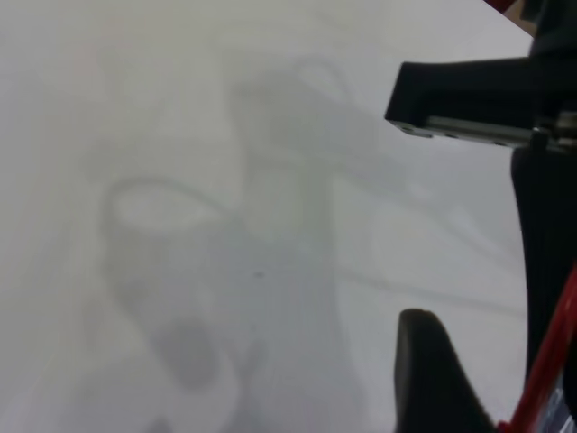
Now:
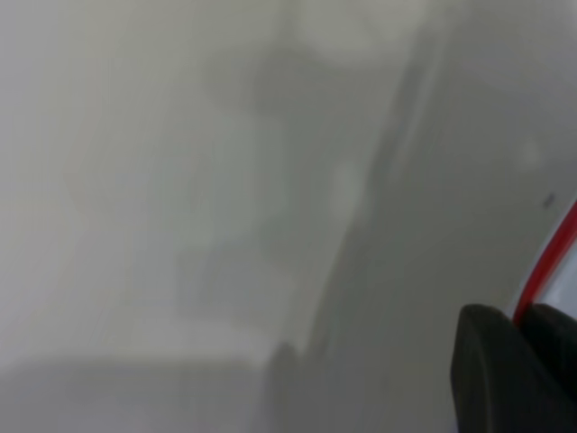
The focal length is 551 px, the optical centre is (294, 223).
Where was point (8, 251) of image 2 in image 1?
out of view
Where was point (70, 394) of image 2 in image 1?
out of view
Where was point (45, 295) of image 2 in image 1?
out of view
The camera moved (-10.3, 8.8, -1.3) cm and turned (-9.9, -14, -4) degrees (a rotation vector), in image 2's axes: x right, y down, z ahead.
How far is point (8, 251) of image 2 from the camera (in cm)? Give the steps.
In image 1: out of view, so can't triangulate
Depth ~ 19.8 cm
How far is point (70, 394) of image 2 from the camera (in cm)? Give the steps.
In image 1: out of view, so can't triangulate
Depth ~ 19.1 cm
